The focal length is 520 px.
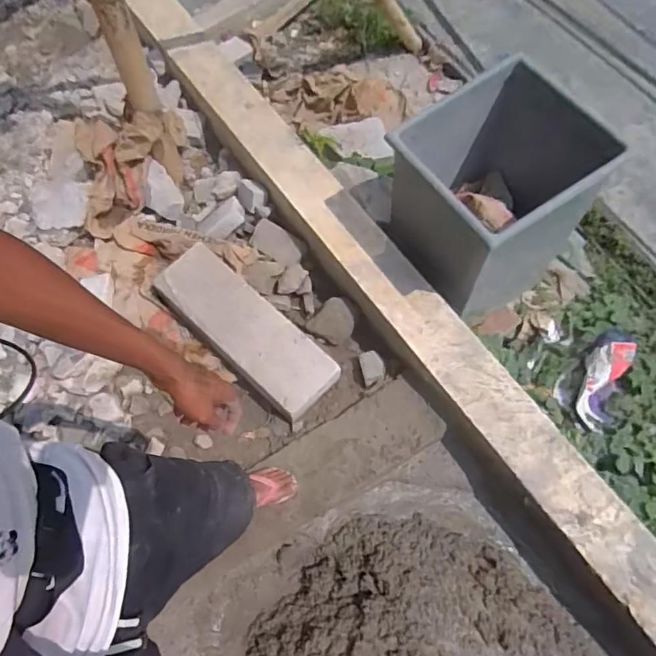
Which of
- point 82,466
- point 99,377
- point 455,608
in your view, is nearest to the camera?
point 82,466

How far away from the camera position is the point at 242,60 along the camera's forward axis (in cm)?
209.2

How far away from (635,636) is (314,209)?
1.341m

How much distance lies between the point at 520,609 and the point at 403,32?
1985mm

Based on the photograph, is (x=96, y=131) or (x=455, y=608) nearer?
(x=455, y=608)

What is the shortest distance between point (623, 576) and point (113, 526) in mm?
1163

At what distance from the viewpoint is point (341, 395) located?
59.17 inches

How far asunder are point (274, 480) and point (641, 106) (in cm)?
184.7

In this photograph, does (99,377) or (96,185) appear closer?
(99,377)

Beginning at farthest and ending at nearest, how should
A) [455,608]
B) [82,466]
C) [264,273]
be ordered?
[264,273] → [455,608] → [82,466]

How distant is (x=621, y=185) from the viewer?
1963 mm

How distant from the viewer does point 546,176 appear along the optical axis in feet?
4.935

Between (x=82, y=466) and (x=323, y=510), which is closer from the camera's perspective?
(x=82, y=466)

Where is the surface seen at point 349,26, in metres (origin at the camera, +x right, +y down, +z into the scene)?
(0.056, -1.132, 2.208)

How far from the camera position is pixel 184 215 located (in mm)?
1711

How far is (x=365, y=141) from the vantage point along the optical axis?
1851mm

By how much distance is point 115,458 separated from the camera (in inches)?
20.36

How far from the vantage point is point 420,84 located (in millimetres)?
2137

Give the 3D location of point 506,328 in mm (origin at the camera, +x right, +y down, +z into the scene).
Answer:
(548, 19, 1743)

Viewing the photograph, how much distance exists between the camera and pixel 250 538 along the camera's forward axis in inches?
50.93

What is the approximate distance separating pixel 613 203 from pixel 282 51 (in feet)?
4.535

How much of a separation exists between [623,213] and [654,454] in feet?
2.664

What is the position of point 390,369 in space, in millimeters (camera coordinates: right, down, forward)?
(166, 130, 1507)
